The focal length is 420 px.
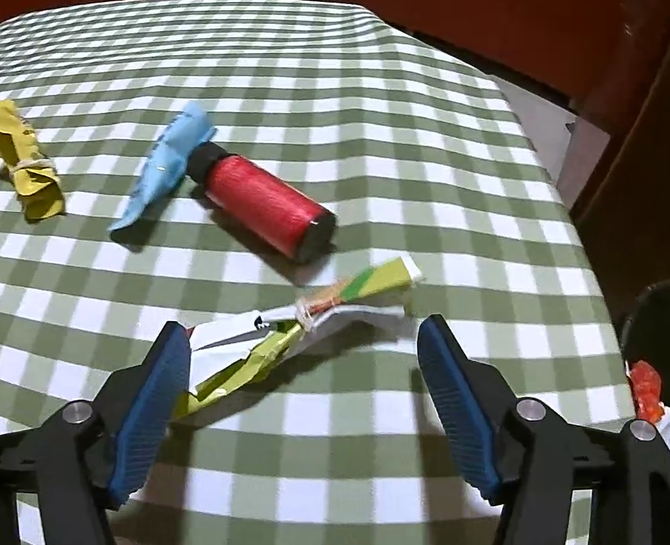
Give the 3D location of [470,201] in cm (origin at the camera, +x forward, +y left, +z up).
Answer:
(18.3, -6.3, 3.2)

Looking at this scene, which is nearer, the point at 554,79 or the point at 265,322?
the point at 265,322

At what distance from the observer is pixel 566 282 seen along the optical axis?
0.163 m

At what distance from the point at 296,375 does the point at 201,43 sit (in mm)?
291

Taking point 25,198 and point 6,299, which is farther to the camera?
point 25,198

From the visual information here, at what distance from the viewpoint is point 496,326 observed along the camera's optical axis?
14.8cm

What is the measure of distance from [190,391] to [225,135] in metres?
0.143

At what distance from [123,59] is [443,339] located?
306 millimetres

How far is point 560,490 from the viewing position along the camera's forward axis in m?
0.058

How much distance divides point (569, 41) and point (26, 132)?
1.685 meters

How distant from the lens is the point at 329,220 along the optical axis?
154 mm

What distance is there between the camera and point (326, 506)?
0.111 meters

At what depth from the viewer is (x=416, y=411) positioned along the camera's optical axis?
130mm

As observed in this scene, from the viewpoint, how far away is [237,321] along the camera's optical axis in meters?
0.130

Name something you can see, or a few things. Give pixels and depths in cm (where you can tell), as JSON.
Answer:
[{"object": "crumpled green-and-white wrapper", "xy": [297, 341], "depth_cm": 13.5}, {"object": "black cap", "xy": [207, 162], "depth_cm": 16.3}, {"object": "blue tube", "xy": [166, 168], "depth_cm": 16.9}, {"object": "band", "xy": [24, 165]}]

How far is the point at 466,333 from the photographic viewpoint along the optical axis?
145 mm

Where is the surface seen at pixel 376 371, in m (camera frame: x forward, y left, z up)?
(0.137, -0.014, -0.033)
